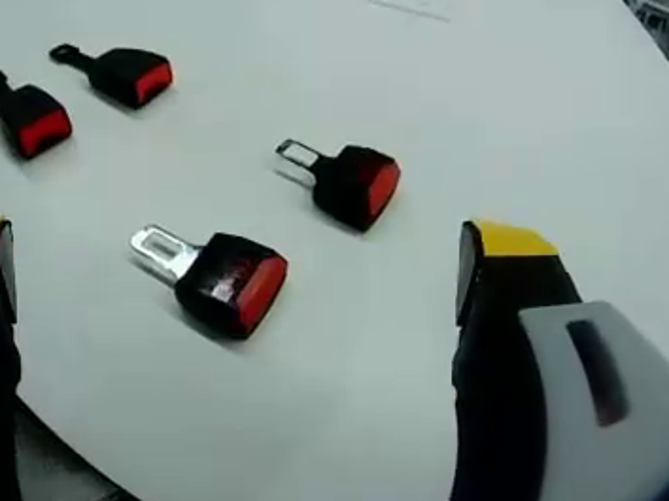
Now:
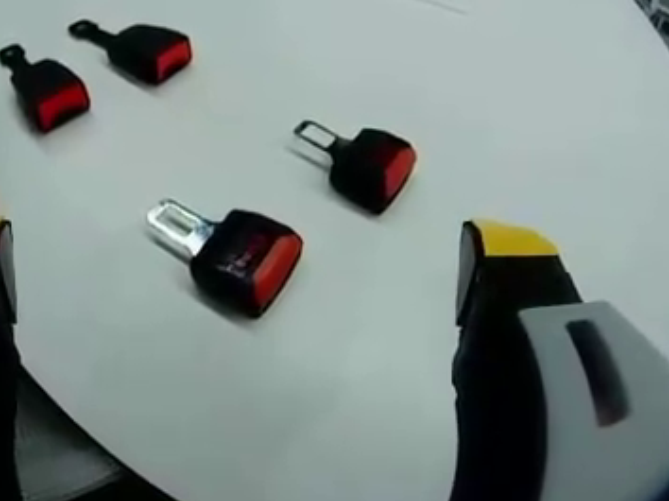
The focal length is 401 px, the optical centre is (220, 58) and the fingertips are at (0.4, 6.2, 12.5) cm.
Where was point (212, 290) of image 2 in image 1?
[198, 313]
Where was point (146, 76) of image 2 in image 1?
[127, 100]
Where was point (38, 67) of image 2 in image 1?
[20, 92]
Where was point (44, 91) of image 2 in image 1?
[26, 117]
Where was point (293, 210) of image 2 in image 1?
[277, 232]
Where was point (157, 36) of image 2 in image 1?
[137, 59]
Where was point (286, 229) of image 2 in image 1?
[270, 251]
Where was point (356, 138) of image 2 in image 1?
[339, 156]
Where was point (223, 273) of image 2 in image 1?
[208, 297]
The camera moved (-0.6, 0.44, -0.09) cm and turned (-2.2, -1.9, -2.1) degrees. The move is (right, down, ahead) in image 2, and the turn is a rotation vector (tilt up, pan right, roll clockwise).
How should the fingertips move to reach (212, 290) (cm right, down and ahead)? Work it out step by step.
In image 1: (198, 313)
Lens distortion: too large to triangulate
Depth ~ 18.5 cm
Right of the camera ~ -0.4 cm
Down from the camera ~ 12.1 cm
Offset = (right, down, depth) - fingertips = (-0.4, 12.1, 18.5) - (0.4, 6.2, 12.5) = (-0.8, 5.9, 6.0) cm
Between the fingers? no
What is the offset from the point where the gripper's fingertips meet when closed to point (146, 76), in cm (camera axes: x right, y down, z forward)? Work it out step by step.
In image 1: (127, 100)
Lens distortion: small
With the camera's turn undone = (127, 100) rotated by (2.2, 1.9, 2.1) degrees = (140, 81)
Disparity in x = 140 - 146 = -6 px, too small to triangulate
Depth ~ 34.5 cm
Right of the camera = (x - centre x) * depth / focal length = (146 - 220) * 34.5 / 401 = -6.4 cm
Down from the camera = (y - centre y) * depth / focal length = (76 - 58) * 34.5 / 401 = 1.5 cm
Offset = (right, down, depth) - fingertips = (-6.4, 1.5, 34.5) - (0.4, 6.2, 12.5) = (-6.8, -4.7, 22.0) cm
Between the fingers? no
